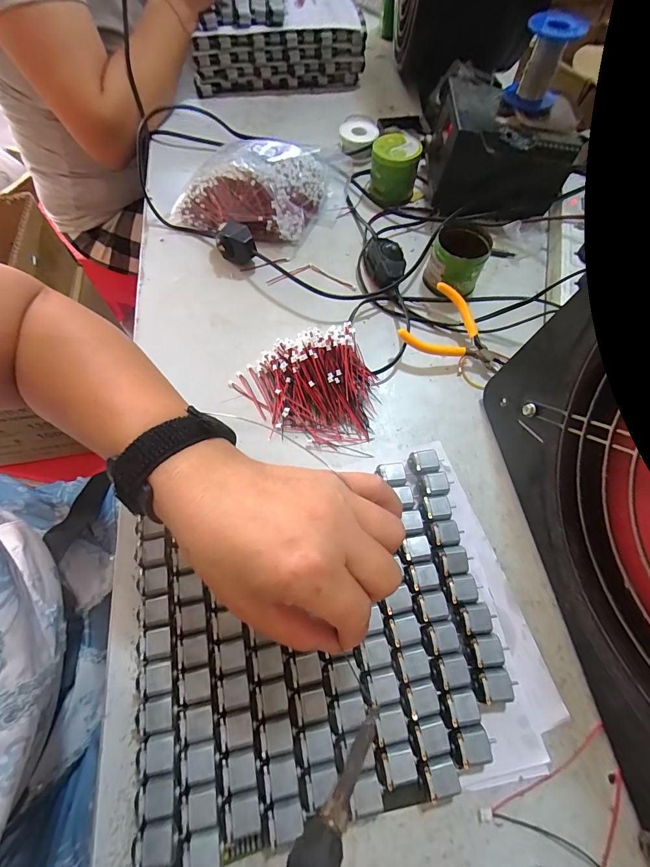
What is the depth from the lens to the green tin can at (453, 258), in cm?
39.2
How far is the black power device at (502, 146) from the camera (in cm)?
43.3
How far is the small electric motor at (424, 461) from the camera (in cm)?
31.2
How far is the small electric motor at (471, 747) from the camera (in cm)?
22.9
